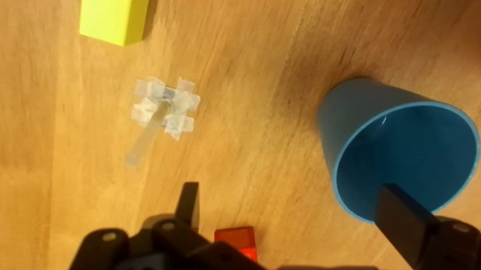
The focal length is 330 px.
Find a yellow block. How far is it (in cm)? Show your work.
Location: (113, 10)
Edges: (80, 14), (145, 19)
Size in the image = √((145 − 80)² + (19 − 14)²) = 65 px
Real size ≈ 3.8 cm
Depth = focal length × real size ÷ size in the image = 330 × 3.8 ÷ 65 = 19.3 cm
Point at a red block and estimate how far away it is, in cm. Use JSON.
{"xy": [238, 236], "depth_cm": 29.6}
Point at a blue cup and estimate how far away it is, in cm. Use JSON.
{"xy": [400, 139], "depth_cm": 23.3}
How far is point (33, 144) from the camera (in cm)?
26.6
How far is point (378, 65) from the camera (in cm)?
23.5
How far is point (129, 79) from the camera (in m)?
0.24
